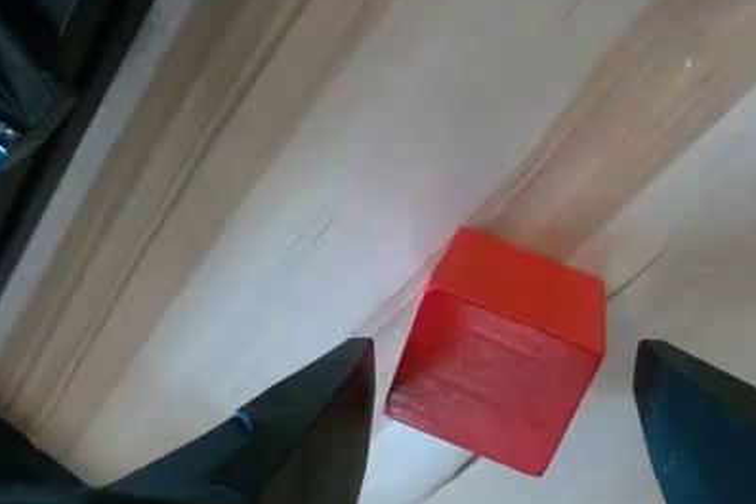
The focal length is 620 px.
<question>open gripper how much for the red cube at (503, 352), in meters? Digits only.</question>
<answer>0.030</answer>
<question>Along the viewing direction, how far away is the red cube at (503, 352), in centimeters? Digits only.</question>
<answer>10.0</answer>
